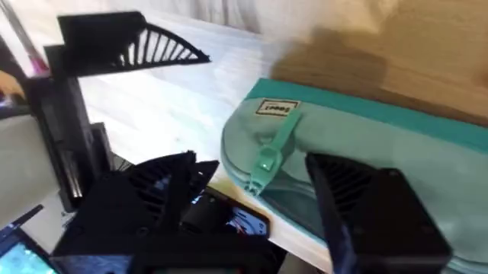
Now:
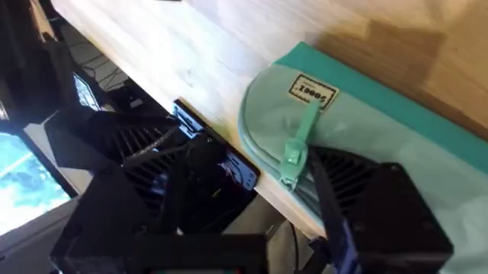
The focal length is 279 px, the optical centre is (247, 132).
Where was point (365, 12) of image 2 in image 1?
[300, 41]
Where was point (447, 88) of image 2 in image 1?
[393, 82]
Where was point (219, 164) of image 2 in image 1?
[228, 223]
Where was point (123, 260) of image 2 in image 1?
on the gripper
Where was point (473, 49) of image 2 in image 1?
[396, 42]
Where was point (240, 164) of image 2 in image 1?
[247, 216]
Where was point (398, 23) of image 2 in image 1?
[329, 42]
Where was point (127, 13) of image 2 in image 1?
[115, 103]
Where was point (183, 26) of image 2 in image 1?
[163, 100]
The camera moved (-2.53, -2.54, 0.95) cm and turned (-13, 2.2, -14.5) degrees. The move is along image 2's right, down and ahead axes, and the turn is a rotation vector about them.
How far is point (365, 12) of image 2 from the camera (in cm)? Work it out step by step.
Same point in image 1: (300, 41)
Lens distortion: small
Corrected for the turn = (300, 41) rotated by (13, -2.2, 14.5) degrees = (325, -17)
Parallax in x = 325 - 365 = -40 px
Pixels from centre = 325 - 247 = 78 px
Depth = (focal length * move right - pixels from centre * move ahead) / parallax = (279 * (-2.53) - 78 * 0.95) / (-40) = (-705.87 - 74.1) / (-40) = -779.97 / (-40) = 19.5 cm
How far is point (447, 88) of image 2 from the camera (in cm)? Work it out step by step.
Same point in image 1: (393, 82)
Lens distortion: small
Corrected for the turn = (393, 82) rotated by (13, -2.2, 14.5) degrees = (403, 55)
Parallax in x = 403 - 447 = -44 px
Pixels from centre = 403 - 247 = 156 px
Depth = (focal length * move right - pixels from centre * move ahead) / parallax = (279 * (-2.53) - 156 * 0.95) / (-44) = (-705.87 - 148.2) / (-44) = -854.07 / (-44) = 19.4 cm
